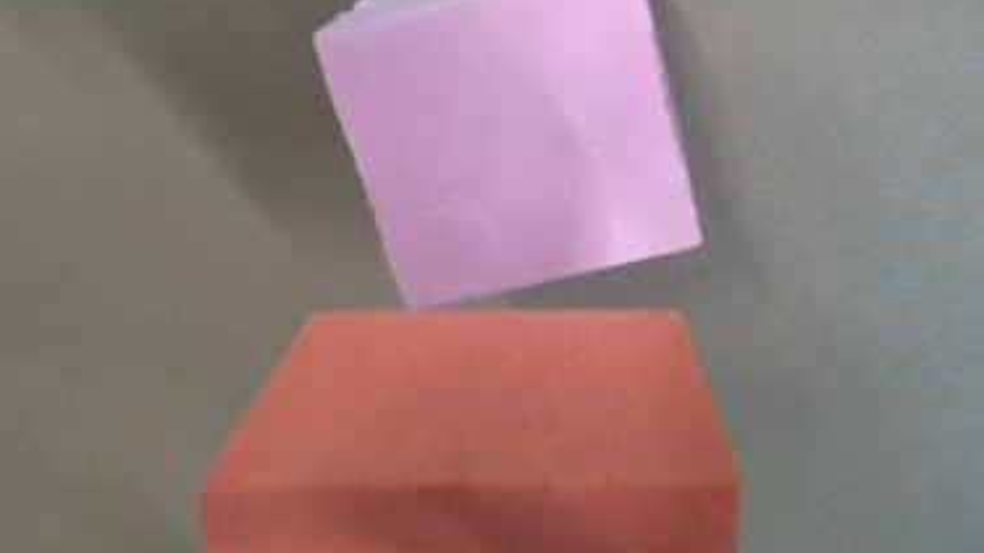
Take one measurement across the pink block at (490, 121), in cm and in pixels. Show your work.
Physical size ≈ 6.1 cm
Edges: (353, 154), (667, 80)
Size in the image = √((667 − 353)² + (154 − 80)²) = 323 px
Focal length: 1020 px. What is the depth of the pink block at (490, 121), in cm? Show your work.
Depth = focal length × physical size ÷ size in the image = 1020 × 6.1 ÷ 323 = 19.3 cm
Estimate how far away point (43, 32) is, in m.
0.25
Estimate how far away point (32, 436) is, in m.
0.30
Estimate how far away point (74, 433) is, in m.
0.30
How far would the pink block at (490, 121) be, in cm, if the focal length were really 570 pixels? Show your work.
Depth = focal length × physical size ÷ size in the image = 570 × 6.1 ÷ 323 = 10.8 cm
